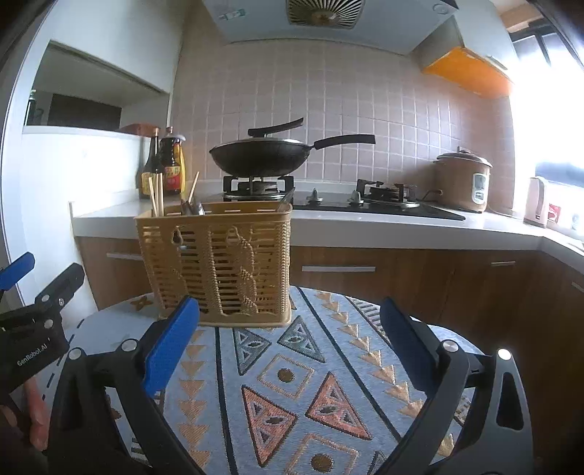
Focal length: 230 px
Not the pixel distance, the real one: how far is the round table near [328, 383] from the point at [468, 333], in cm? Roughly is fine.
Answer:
Approx. 62 centimetres.
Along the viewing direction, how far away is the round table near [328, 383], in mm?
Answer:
Approx. 186 millimetres.
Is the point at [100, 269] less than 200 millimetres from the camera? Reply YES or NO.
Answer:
NO.
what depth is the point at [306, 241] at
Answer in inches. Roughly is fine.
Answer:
Approx. 16 inches.
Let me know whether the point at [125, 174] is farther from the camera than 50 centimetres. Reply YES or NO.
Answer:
YES.
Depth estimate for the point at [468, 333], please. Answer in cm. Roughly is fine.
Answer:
Approx. 49 centimetres.
